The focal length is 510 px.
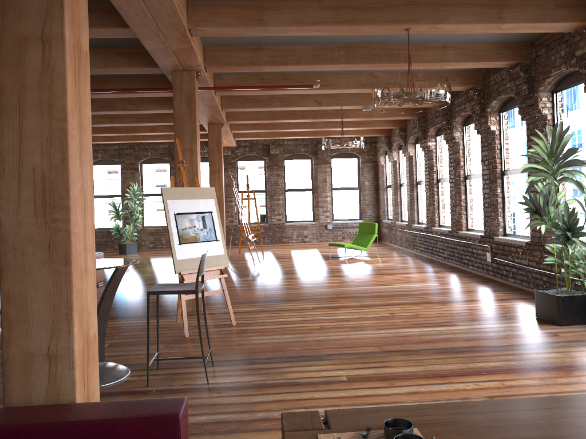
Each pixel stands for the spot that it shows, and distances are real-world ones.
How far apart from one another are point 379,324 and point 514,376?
1829 millimetres

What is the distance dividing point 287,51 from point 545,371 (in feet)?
15.2

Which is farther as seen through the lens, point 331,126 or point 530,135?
point 331,126

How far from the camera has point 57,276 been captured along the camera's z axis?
206 centimetres

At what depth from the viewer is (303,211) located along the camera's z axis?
16.0 meters

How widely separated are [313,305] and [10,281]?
4872mm

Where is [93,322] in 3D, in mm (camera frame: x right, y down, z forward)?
(-903, 571, 2296)

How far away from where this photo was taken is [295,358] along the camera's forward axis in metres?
4.41

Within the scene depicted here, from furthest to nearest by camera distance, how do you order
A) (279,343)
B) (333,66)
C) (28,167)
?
1. (333,66)
2. (279,343)
3. (28,167)

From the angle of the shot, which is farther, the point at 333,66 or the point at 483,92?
the point at 483,92

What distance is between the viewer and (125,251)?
572 inches

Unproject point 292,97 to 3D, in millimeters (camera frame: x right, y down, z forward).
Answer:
(-5, -1851, 9501)

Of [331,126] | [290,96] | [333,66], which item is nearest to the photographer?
[333,66]

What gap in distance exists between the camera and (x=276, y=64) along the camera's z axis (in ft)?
21.5

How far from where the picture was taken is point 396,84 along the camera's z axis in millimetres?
4965

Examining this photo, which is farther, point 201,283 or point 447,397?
point 201,283

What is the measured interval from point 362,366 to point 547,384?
1.35 m

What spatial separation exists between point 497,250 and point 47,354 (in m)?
7.32

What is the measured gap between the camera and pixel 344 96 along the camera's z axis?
31.4 ft

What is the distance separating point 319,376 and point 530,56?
17.2ft

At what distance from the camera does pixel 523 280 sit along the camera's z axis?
7.24 metres

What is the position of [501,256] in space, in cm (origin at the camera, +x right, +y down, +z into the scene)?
(325, 95, 792)

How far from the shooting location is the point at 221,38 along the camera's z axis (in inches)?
244
